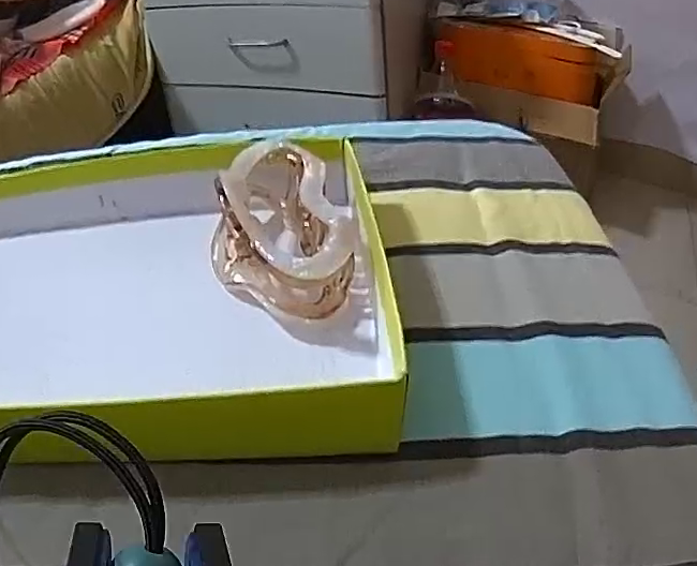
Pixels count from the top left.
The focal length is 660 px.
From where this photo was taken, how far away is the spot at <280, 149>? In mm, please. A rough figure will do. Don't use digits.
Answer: Two hundred eighty-one millimetres.
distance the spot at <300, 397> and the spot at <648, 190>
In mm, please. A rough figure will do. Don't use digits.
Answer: One thousand three hundred fifty-six millimetres.
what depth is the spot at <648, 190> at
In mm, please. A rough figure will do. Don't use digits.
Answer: One thousand three hundred thirty millimetres.
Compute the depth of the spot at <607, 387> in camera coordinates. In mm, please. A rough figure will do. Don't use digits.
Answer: Two hundred twenty-eight millimetres.
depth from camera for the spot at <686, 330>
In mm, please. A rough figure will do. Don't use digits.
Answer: One thousand four millimetres.
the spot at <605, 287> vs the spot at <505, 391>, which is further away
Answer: The spot at <605, 287>.
